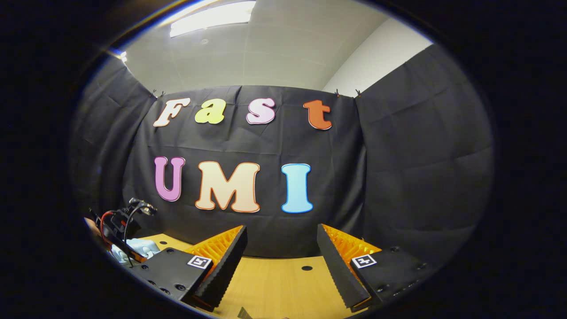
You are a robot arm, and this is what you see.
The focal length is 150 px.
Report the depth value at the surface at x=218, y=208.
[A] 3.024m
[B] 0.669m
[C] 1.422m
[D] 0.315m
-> B
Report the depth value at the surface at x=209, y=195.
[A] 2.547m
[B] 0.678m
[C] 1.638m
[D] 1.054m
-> B
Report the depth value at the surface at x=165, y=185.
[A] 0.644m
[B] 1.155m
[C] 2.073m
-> A
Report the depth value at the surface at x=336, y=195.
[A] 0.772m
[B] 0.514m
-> A
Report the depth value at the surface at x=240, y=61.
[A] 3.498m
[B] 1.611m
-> B
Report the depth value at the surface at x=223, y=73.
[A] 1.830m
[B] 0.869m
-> A
